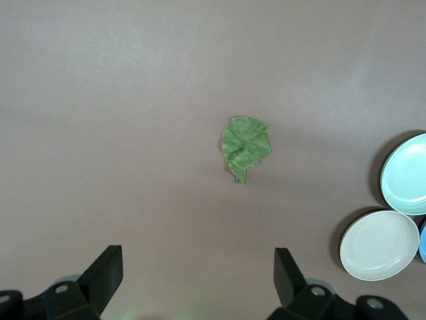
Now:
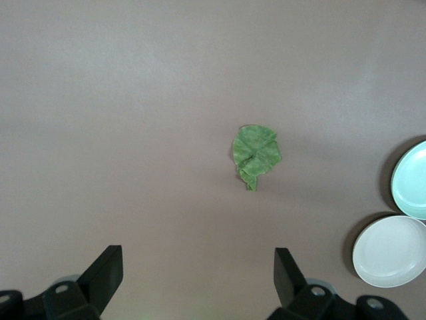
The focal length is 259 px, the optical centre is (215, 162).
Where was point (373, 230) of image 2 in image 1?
[361, 224]
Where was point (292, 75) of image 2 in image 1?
[284, 65]
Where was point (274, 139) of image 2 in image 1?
[264, 131]
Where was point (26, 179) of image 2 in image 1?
[6, 168]
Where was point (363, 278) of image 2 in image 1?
[350, 271]
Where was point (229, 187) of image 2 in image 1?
[218, 179]
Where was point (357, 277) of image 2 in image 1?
[344, 270]
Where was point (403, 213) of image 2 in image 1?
[391, 208]
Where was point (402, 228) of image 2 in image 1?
[389, 223]
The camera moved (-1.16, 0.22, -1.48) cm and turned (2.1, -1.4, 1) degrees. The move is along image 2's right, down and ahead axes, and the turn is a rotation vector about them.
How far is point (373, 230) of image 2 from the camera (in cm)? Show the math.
Match in image 1: (361, 224)
Lens distortion: small
With the camera's turn undone = (361, 224) rotated by (-2.1, 1.4, -1) degrees = (372, 232)
Parallax in y = 232 - 230 = 2 px, too small to triangulate
Estimated depth: about 62.3 cm
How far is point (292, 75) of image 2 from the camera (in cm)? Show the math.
Match in image 1: (284, 65)
Lens distortion: small
With the camera's turn undone = (284, 65) rotated by (-2.1, 1.4, -1) degrees = (288, 74)
Parallax in x = 288 - 292 = -4 px, too small to triangulate
Estimated depth: about 54.9 cm
